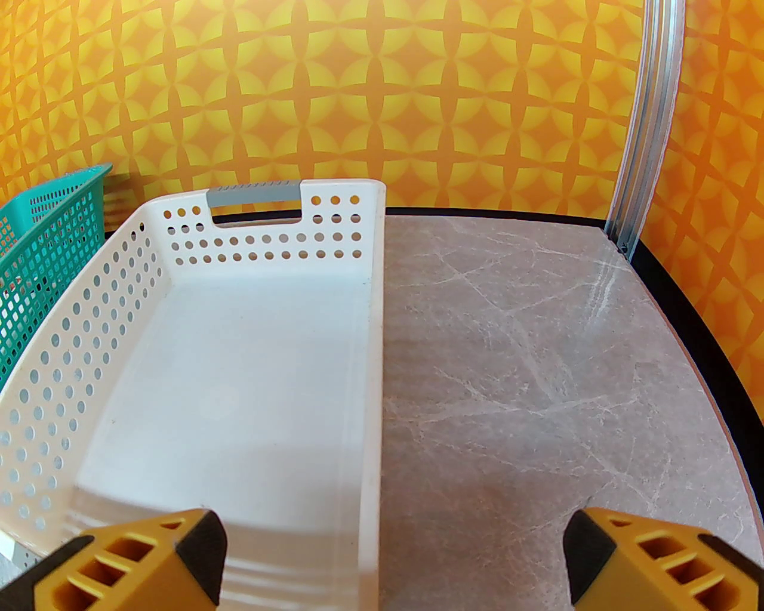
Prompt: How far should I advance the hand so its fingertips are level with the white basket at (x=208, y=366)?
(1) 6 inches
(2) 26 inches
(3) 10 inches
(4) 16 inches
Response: (1) 6 inches

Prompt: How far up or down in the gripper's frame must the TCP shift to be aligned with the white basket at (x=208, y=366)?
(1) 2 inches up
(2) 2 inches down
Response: (2) 2 inches down

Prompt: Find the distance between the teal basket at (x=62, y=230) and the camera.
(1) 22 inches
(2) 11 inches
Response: (2) 11 inches

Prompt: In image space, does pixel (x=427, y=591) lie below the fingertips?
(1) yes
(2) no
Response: (1) yes

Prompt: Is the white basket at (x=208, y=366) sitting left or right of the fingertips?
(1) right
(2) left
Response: (2) left

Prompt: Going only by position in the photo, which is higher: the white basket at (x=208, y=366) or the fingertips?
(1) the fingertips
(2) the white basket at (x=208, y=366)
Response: (2) the white basket at (x=208, y=366)

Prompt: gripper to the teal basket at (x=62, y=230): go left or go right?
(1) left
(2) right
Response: (1) left

